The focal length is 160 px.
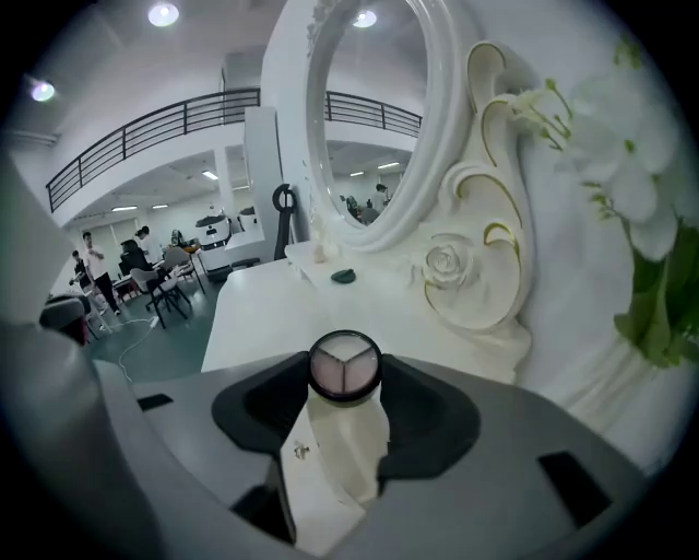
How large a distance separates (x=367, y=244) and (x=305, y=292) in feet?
0.896

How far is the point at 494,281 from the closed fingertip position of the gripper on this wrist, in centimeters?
16.8

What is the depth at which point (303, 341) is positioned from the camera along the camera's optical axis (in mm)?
322

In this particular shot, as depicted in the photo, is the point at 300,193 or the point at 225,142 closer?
the point at 300,193

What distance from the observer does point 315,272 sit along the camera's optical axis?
0.420 m

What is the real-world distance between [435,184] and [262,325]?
1.451ft

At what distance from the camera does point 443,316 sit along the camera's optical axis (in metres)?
0.201

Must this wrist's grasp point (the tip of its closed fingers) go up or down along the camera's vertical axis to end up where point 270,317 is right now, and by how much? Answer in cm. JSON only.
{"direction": "down", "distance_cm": 5.7}

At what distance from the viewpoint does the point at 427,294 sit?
0.217 m

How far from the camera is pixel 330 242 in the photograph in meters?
0.550

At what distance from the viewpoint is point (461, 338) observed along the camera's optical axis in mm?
182

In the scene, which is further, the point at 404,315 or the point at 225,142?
the point at 225,142

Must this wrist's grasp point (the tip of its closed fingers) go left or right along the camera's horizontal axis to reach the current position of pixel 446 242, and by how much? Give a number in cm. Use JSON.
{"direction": "right", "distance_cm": 12.2}

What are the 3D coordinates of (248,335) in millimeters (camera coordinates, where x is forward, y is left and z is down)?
(344, 235, 141)

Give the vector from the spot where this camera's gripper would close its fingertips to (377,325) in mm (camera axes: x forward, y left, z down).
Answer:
(140, -53, 24)

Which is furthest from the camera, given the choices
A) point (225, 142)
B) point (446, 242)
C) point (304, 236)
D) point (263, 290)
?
point (225, 142)

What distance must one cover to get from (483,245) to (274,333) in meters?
0.408

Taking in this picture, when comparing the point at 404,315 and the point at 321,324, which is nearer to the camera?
the point at 404,315

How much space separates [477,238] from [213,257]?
10.552 feet

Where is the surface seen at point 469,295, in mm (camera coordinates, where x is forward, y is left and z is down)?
(166, -142, 23)

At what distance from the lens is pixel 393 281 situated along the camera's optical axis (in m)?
0.296

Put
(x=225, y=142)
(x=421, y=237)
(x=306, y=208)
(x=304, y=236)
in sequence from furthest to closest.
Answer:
1. (x=225, y=142)
2. (x=304, y=236)
3. (x=306, y=208)
4. (x=421, y=237)

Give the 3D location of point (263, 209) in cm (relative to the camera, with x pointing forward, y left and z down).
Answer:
(127.1, 72.1, -57.1)

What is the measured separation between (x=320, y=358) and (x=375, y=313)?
0.186 m

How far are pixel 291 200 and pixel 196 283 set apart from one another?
2856mm

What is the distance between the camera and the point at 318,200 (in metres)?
0.502

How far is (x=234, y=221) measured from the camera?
284.3 centimetres
